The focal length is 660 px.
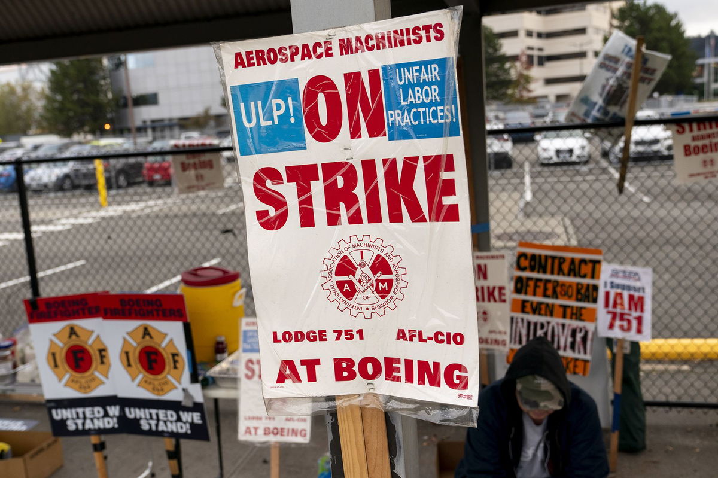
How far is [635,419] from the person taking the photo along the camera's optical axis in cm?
407

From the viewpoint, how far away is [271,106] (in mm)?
1591

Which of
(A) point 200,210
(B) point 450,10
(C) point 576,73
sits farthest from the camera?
(C) point 576,73

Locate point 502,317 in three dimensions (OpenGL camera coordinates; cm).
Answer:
(89, -49, -406)

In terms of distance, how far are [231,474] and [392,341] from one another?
3.06 metres

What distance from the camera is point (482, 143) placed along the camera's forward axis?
4355 mm

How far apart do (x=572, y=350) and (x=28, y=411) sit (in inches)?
171

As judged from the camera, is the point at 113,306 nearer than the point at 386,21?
No

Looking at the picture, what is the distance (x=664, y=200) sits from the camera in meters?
15.3

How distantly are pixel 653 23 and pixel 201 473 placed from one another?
48938 mm

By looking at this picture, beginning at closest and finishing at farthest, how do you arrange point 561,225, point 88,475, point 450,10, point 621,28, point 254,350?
point 450,10, point 254,350, point 88,475, point 561,225, point 621,28

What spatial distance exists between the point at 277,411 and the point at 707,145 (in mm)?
3639

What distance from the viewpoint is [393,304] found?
161cm

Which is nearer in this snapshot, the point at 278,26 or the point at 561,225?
the point at 278,26

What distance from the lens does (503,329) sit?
4.04 meters

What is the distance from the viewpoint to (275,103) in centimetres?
159

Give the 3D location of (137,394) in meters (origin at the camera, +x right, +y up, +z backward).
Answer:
(-1.19, -0.84, -3.52)

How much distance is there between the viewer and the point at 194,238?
1384cm

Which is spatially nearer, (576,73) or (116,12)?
(116,12)

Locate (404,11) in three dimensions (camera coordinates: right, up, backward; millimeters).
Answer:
(278, 1380, -3977)

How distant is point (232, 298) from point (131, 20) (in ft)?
6.79

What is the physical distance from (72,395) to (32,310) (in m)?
0.51

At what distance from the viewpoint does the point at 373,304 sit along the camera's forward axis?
5.31 ft
